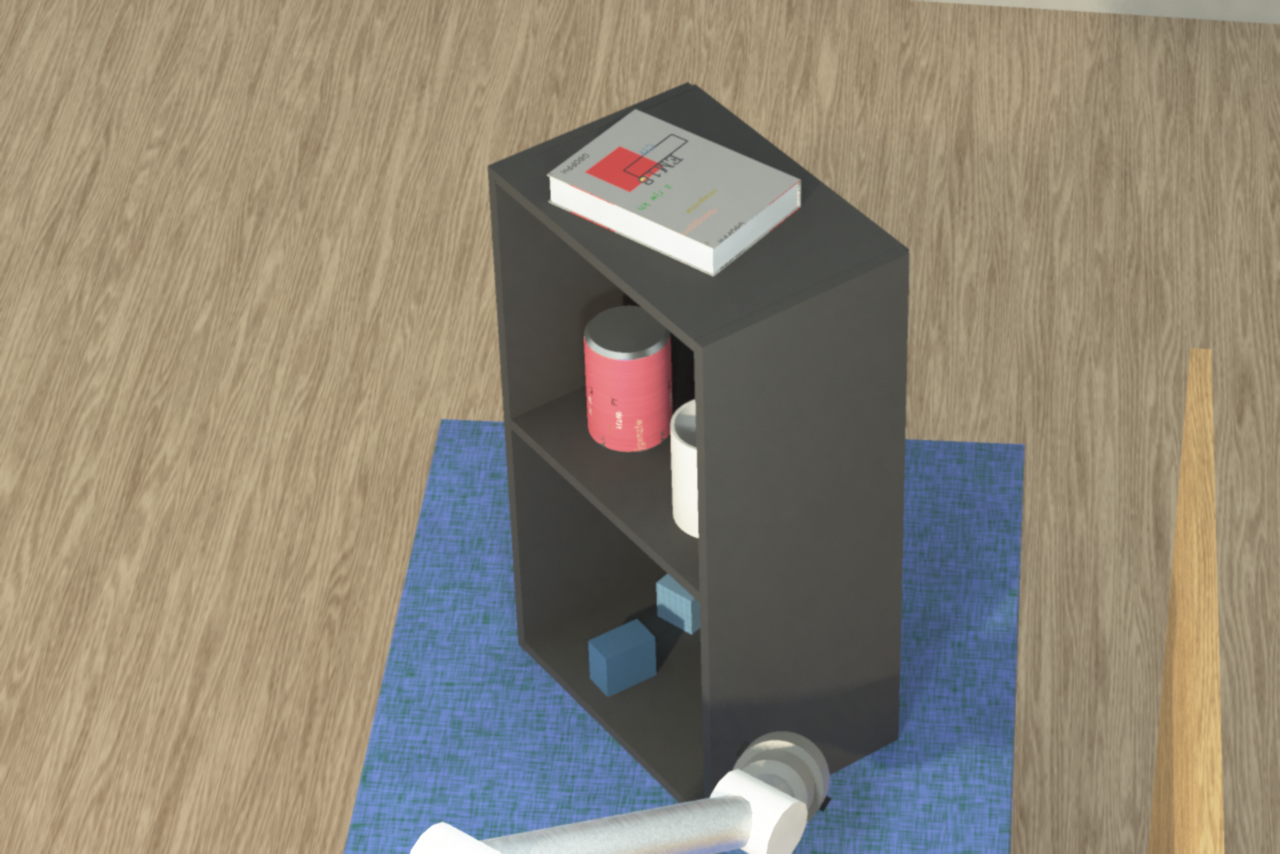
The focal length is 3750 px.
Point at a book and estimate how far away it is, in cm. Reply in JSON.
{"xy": [674, 191], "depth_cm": 305.0}
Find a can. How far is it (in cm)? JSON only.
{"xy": [628, 379], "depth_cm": 319.7}
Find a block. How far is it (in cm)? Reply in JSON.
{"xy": [622, 657], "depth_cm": 338.3}
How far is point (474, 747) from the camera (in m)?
3.372
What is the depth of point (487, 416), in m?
4.961
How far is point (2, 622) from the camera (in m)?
4.672
